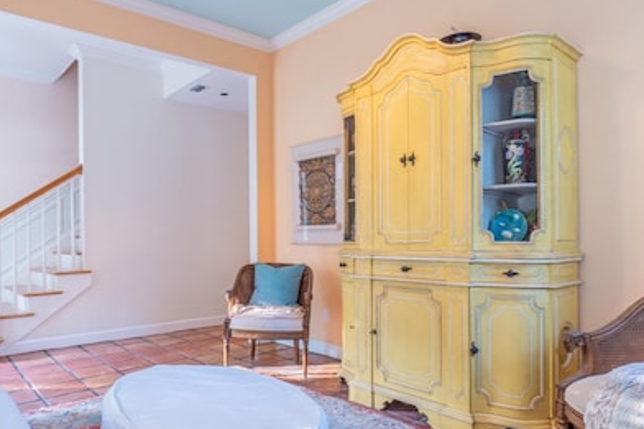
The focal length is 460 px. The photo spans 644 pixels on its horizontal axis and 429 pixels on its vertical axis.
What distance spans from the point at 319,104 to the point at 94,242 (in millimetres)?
2794

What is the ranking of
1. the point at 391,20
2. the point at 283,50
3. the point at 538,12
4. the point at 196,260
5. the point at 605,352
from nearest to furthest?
the point at 605,352 → the point at 538,12 → the point at 391,20 → the point at 283,50 → the point at 196,260

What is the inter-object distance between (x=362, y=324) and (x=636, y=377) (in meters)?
1.59

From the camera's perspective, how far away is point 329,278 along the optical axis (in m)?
4.19

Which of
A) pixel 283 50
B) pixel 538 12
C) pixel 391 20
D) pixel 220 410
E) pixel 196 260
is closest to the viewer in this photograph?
pixel 220 410

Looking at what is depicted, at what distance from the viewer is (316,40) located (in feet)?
14.3

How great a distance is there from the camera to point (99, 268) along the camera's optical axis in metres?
4.82

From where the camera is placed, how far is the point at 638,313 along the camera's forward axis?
231 cm

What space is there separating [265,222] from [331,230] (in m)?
0.84

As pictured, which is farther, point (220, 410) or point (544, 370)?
point (544, 370)

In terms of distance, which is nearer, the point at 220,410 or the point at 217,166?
the point at 220,410

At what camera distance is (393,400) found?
3.05m

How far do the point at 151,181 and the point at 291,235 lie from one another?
6.29 ft

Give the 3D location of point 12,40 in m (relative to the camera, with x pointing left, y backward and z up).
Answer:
(3.19, -4.63, 1.78)

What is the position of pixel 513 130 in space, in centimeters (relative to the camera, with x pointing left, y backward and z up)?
(-112, -280, 49)

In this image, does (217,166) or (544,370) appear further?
(217,166)

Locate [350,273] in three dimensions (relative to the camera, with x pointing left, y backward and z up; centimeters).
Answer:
(-20, -327, -43)

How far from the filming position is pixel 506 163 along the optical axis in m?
2.77

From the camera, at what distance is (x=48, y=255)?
5.23m

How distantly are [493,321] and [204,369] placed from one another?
1.57m

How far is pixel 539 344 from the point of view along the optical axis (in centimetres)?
245

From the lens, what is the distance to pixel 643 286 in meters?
2.47

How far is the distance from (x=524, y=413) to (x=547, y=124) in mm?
1554
